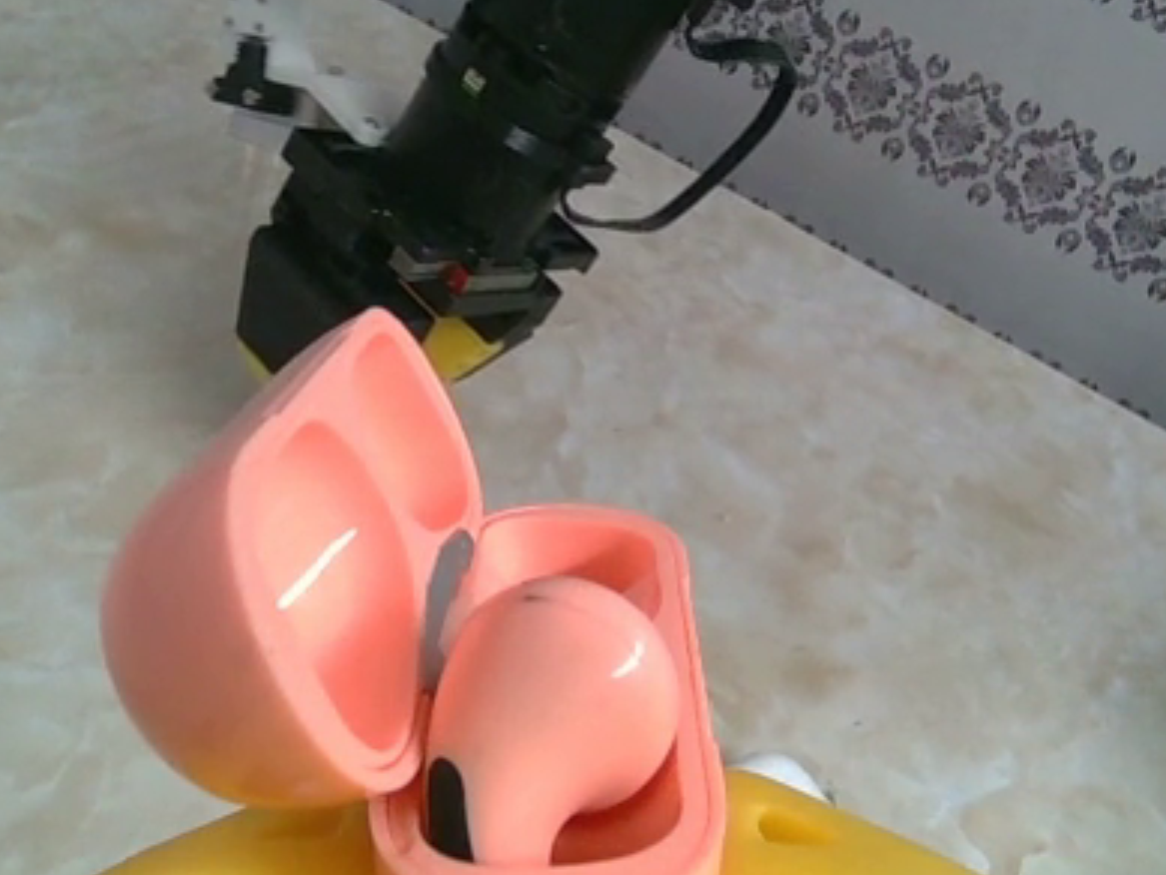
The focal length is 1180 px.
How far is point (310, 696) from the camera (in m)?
0.062
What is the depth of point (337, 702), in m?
0.068
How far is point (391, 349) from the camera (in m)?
0.105
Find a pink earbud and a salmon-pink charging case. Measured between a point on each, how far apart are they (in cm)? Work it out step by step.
Pink earbud: pixel (553, 714), depth ≈ 6.9 cm
Salmon-pink charging case: pixel (268, 588), depth ≈ 6.2 cm
Difference across the image ≈ 1.7 cm
Depth difference = 6.9 − 6.2 = 0.7 cm
Total distance = √(difference across the image² + depth difference²) = √(1.7² + 0.7²) = 1.8 cm
